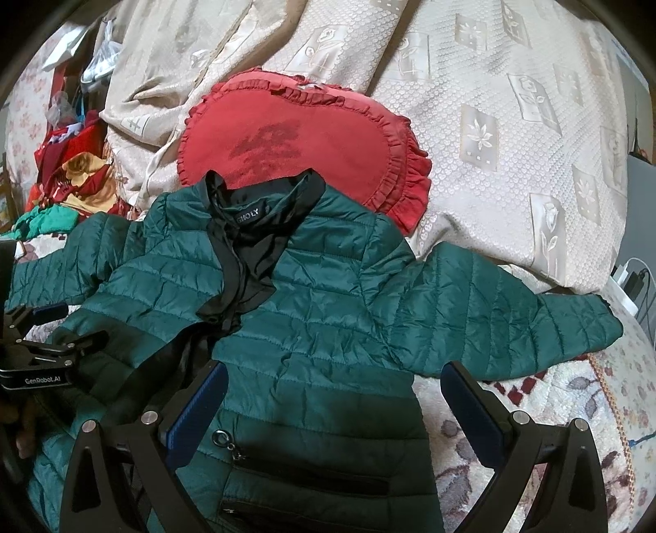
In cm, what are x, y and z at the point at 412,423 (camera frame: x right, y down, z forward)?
(7.0, 11.4, 18.6)

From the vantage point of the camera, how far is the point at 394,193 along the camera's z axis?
1.164ft

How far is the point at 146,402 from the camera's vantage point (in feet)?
0.507

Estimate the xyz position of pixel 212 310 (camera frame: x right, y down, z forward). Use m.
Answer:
(-0.140, 0.024, 0.278)

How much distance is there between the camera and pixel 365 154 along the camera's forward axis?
319 mm

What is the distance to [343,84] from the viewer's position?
344 millimetres

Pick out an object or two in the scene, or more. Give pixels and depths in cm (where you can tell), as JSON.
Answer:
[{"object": "floral bedspread", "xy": [554, 418]}, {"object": "cream embroidered blanket", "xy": [513, 123], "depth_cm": 32.4}]

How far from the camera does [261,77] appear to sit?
29.4 centimetres

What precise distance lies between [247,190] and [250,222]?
0.167ft

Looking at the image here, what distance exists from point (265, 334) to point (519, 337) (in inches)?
13.37

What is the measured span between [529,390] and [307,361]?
31.3cm

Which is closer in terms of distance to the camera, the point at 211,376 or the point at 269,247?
the point at 211,376

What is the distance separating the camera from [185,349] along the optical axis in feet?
0.694

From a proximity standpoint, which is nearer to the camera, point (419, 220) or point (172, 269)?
point (172, 269)

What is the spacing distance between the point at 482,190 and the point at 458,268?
18.7 centimetres

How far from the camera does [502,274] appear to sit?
0.973ft

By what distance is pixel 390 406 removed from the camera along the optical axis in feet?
0.651

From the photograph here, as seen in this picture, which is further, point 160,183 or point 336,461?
point 160,183
